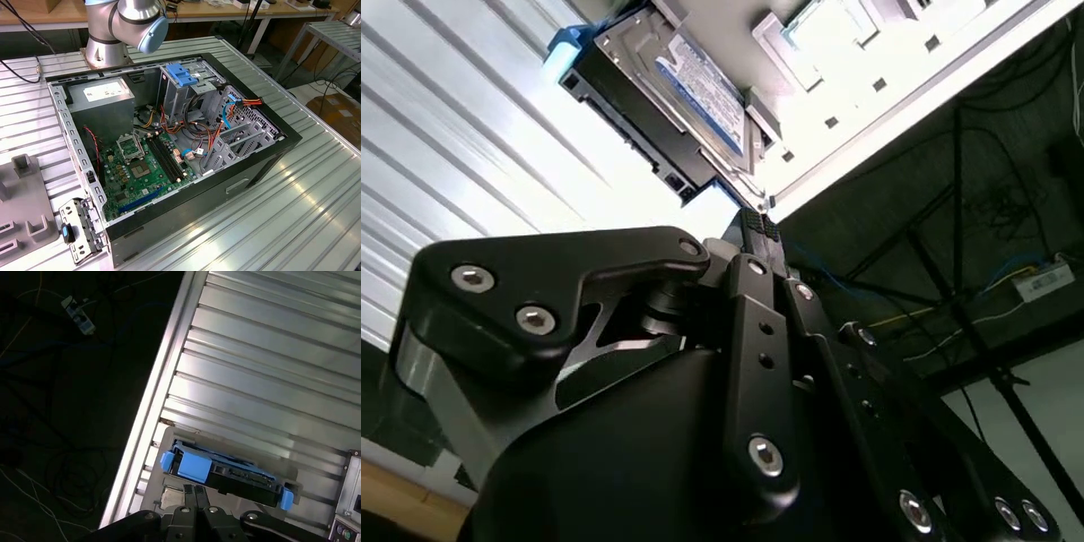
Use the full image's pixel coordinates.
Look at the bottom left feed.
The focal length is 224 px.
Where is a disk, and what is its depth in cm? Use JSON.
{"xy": [225, 476], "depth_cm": 20.0}
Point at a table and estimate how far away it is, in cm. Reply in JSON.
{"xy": [271, 356], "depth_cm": 36.2}
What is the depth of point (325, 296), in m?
0.367
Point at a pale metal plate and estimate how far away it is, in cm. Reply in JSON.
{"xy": [175, 436], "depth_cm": 34.6}
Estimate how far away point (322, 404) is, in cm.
35.7
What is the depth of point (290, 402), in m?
0.358
